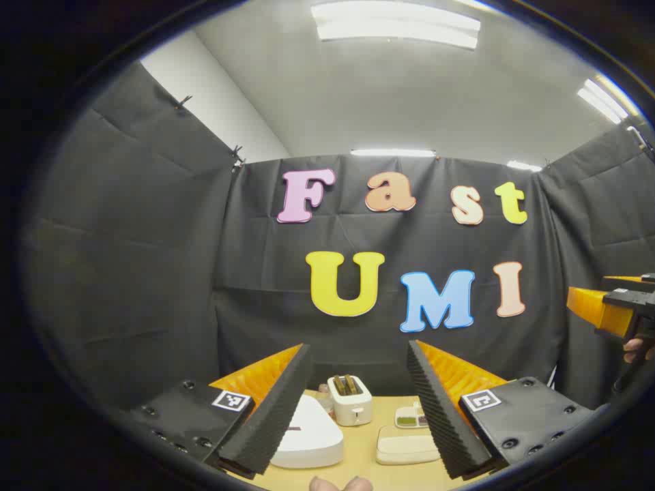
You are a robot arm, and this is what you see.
(1) From the camera, how far is the point at 447,221? No need to be exact.
Solution: 1.0 m
(2) What's the range from the camera to the point at 267,115? No need to be exact.
Solution: 2.4 m
(3) Compute the depth of the point at 396,277 in camera coordinates. No need to be exact.
Solution: 0.9 m
(4) What is the depth value of the point at 343,373? No need to be exact.
Solution: 0.9 m
